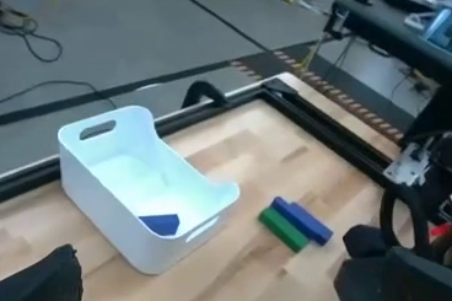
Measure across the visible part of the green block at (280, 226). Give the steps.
True size: about 7.3 cm
Edges: (263, 211), (304, 247)
Apparent size = sqrt((304 - 263)^2 + (247 - 211)^2) = 55 px
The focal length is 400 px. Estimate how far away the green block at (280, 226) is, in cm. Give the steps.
Distance from the camera = focal length * true size / apparent size = 400 * 7.3 / 55 = 53.1 cm
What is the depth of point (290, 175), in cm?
66.7
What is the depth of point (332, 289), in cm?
51.8
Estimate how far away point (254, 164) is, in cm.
65.7
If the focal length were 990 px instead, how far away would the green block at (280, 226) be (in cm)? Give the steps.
Distance from the camera = focal length * true size / apparent size = 990 * 7.3 / 55 = 131.4 cm
